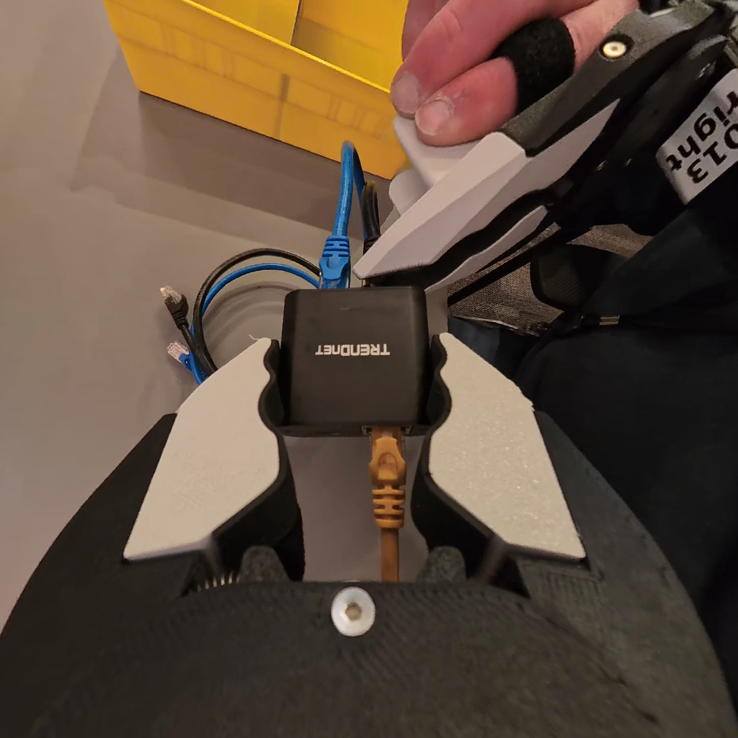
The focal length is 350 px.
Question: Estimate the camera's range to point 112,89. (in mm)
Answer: Approx. 317 millimetres

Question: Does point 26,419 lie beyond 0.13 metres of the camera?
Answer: Yep

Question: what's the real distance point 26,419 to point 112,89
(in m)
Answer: Approx. 0.306 metres

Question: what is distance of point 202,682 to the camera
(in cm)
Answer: Approx. 4.2 centimetres

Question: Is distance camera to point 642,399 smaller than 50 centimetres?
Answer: Yep

